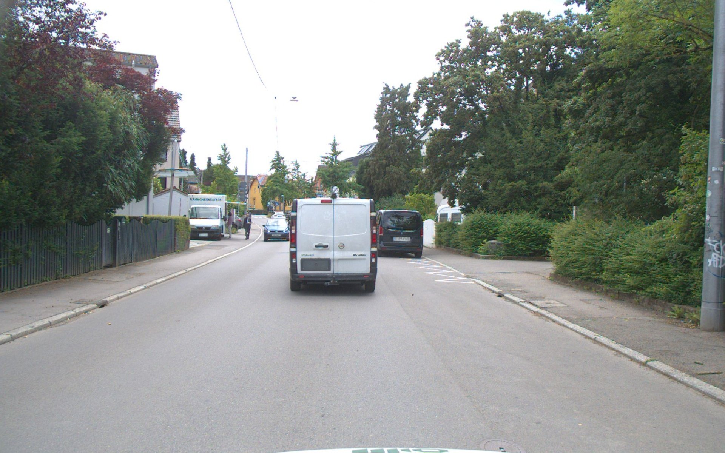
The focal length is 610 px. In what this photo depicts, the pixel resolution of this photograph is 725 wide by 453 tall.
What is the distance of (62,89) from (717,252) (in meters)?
11.8

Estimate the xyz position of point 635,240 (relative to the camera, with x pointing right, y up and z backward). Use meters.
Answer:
(5.47, -0.34, -12.50)

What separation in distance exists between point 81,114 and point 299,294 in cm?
596

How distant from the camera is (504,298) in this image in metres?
13.2

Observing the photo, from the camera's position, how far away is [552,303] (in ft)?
38.3

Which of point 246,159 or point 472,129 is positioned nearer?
point 472,129

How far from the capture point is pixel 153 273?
16.2 metres

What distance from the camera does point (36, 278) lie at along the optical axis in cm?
1298

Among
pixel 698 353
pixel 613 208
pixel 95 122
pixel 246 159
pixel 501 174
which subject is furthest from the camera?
pixel 246 159

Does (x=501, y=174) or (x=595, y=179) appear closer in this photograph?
(x=595, y=179)

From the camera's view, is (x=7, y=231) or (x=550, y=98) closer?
(x=7, y=231)

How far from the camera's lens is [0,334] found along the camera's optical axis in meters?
8.01

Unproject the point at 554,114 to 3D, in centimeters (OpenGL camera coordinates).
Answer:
(782, 434, -2565)

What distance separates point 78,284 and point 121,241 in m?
5.11

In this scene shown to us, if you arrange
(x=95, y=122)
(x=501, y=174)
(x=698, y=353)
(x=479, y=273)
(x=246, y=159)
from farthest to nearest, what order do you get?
(x=246, y=159)
(x=501, y=174)
(x=479, y=273)
(x=95, y=122)
(x=698, y=353)

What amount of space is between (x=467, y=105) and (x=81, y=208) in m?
19.4

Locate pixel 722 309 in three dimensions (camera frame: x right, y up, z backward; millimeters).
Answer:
(5097, -1186, -8786)

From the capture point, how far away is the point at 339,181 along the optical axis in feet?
183

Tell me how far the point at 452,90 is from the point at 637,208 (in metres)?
12.8

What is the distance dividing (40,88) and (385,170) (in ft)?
160

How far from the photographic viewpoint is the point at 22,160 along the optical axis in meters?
11.3

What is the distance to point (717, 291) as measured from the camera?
8784 millimetres

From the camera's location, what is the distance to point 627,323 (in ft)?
31.2
